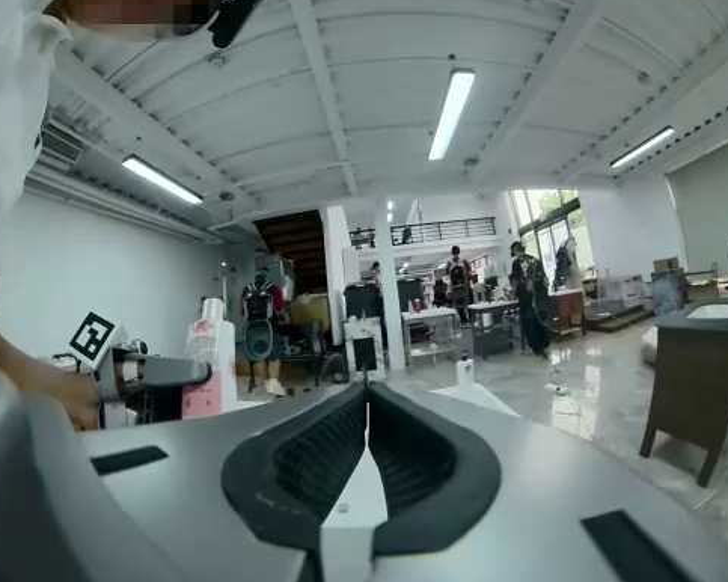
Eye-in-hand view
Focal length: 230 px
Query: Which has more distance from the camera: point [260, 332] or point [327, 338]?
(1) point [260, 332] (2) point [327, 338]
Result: 2
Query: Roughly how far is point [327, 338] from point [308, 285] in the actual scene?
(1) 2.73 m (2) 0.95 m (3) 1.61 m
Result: 3
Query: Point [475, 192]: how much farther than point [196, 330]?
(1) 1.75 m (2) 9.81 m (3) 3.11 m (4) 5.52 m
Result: 3
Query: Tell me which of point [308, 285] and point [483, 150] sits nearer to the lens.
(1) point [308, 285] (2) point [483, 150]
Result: 2
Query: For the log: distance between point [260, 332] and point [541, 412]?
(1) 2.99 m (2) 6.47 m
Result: 1
